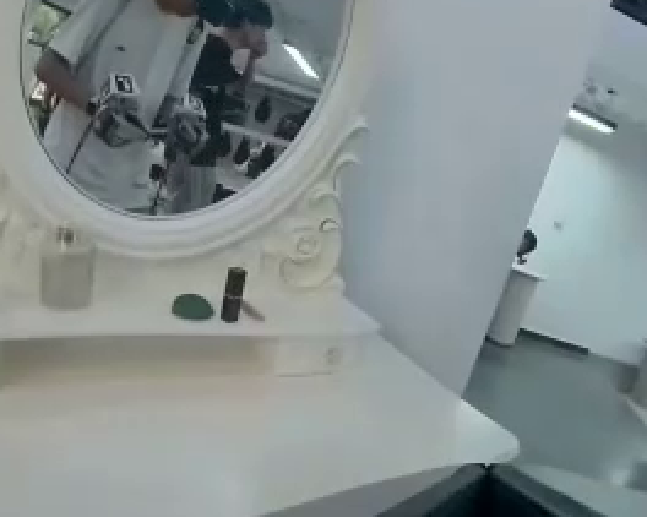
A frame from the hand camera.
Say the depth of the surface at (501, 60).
It's about 30.9 inches away.
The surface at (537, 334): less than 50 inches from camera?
Nope.
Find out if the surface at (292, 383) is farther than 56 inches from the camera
Nope.
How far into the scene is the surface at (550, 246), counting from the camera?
The surface at (550, 246) sits about 121.7 inches away.
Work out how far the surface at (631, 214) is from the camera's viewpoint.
Looks like 109.2 inches.
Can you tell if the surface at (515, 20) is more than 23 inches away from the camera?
Yep.
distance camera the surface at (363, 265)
The camera is 36.4 inches from the surface at (363, 265).
